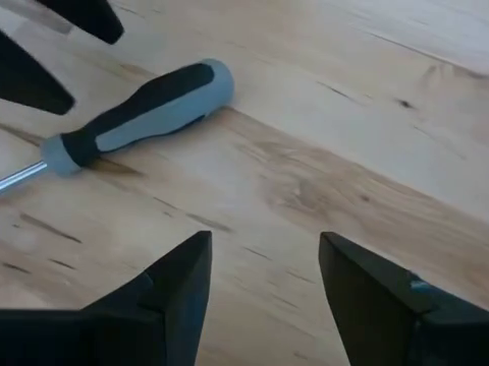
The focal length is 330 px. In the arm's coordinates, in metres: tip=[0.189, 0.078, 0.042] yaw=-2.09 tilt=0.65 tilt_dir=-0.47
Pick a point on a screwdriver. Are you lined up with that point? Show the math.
Screwdriver: at (138, 110)
Going straight down, the gripper lands at: (261, 254)
Gap right in the image: about -0.059 m
Gap up in the image: about 0.067 m
Image right, in the arm's axes = (cos(yaw), sin(yaw)) = (cos(-2.09), sin(-2.09)) = (-0.496, -0.868)
Image up, in the arm's axes = (-sin(yaw), cos(yaw)) = (0.868, -0.496)
Move = gap right * image right + gap up * image up = -0.059 * (-0.496, -0.868) + 0.067 * (0.868, -0.496) = (0.087, 0.018) m
New position = tip + move = (0.189, 0.078) + (0.087, 0.018) = (0.276, 0.096) m
Length of the move = sqrt(0.087^2 + 0.018^2) = 0.089 m
Lined up (within 0.02 m)? 0.089 >= 0.02, so no
